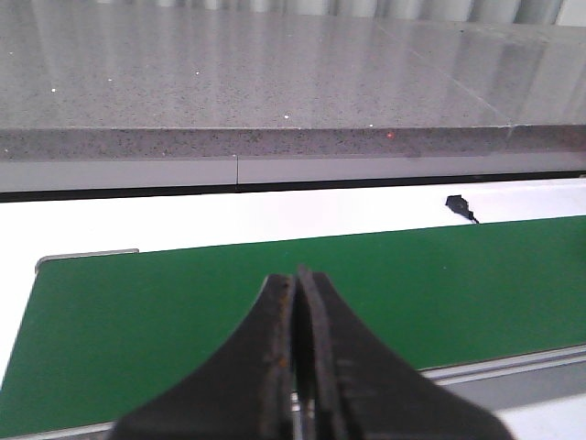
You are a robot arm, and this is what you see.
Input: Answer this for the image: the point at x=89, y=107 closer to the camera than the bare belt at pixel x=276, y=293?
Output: No
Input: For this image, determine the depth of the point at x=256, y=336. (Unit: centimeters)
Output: The depth is 8.5 centimeters.
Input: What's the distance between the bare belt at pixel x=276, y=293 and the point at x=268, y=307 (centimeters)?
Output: Close to 0.7 centimeters.
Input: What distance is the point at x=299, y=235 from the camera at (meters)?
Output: Looks like 0.537 meters.
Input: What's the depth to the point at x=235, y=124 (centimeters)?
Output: 55.3 centimeters or so.
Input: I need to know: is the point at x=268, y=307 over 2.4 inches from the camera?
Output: Yes
